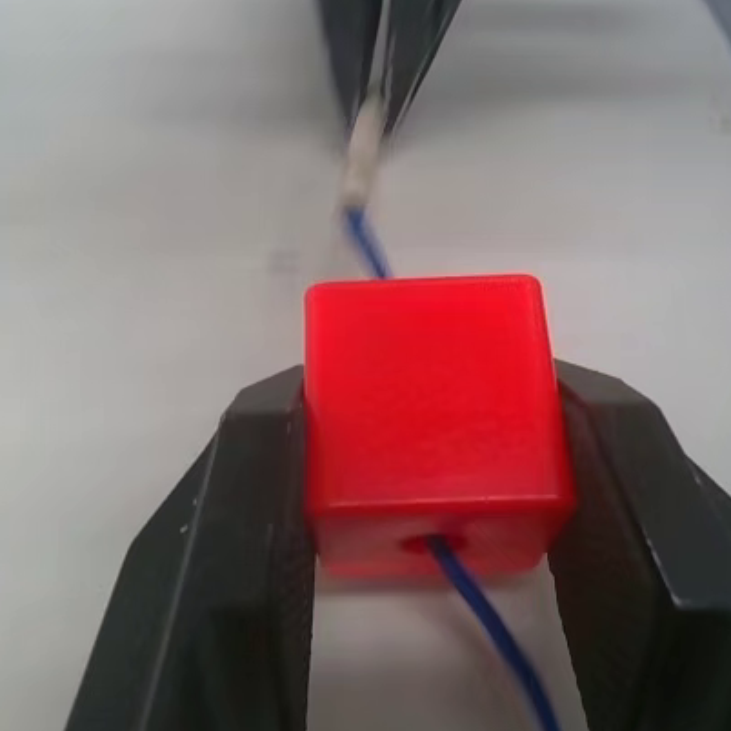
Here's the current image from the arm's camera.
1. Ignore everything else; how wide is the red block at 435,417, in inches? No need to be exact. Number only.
1
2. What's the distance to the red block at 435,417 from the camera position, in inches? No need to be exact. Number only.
3
